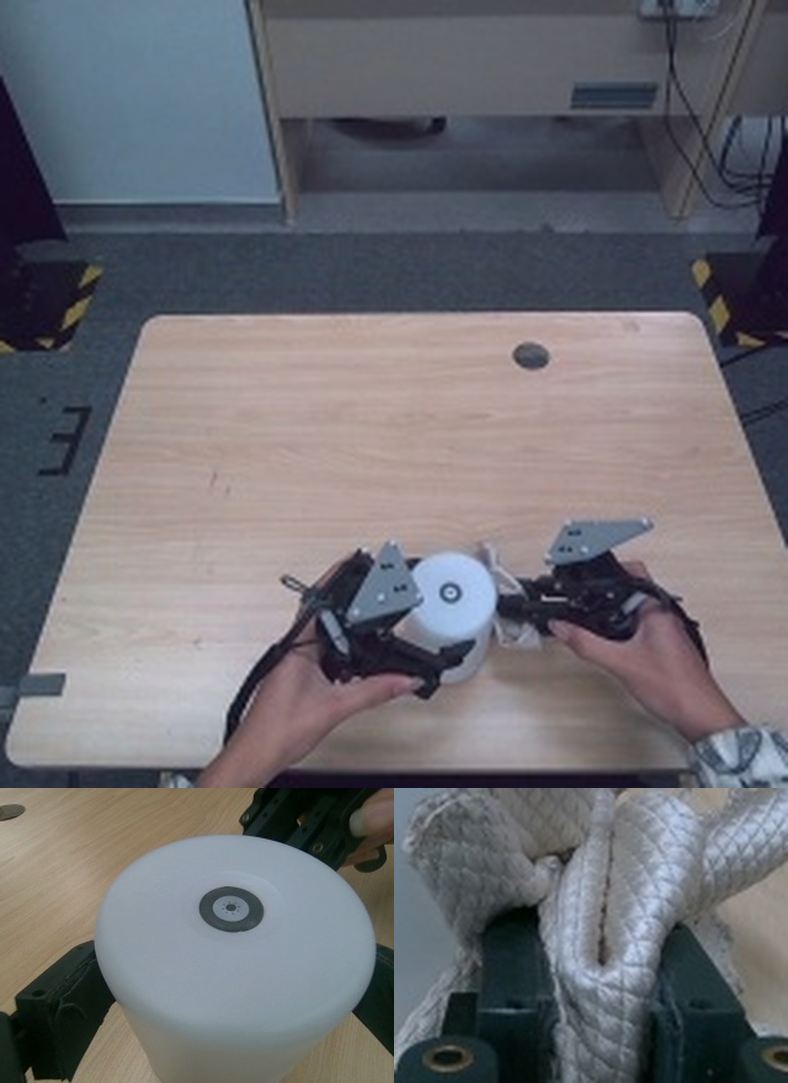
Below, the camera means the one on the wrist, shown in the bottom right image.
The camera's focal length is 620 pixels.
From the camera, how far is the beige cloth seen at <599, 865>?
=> around 95 millimetres
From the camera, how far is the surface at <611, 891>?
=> around 93 millimetres
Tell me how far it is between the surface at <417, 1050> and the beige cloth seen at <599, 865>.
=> around 41 millimetres
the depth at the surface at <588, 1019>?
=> around 81 millimetres
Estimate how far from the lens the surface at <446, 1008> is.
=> around 87 millimetres
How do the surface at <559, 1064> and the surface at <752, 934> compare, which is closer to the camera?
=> the surface at <559, 1064>
